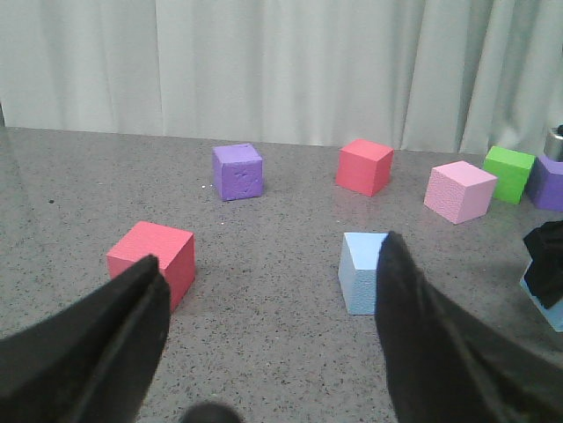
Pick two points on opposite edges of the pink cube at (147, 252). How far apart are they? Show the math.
Real size ≈ 8.4 cm
Opposite edges: (121, 239), (194, 277)
Size in the image = √((194 − 121)² + (277 − 239)²) = 82 px
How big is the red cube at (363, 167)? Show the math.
Real size ≈ 8.1 cm
Opposite edges: (360, 192), (368, 141)
Size in the image = √((368 − 360)² + (192 − 141)²) = 52 px
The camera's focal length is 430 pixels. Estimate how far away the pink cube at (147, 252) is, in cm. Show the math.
Depth = focal length × real size ÷ size in the image = 430 × 8.4 ÷ 82 = 44.0 cm
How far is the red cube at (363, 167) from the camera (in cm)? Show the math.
Depth = focal length × real size ÷ size in the image = 430 × 8.1 ÷ 52 = 67.0 cm
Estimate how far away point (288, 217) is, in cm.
58.7
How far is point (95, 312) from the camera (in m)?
0.078
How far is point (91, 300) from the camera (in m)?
0.082
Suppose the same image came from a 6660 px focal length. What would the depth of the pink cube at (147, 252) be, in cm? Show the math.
Depth = focal length × real size ÷ size in the image = 6660 × 8.4 ÷ 82 = 682.2 cm
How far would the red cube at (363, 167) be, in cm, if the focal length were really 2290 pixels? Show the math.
Depth = focal length × real size ÷ size in the image = 2290 × 8.1 ÷ 52 = 356.7 cm
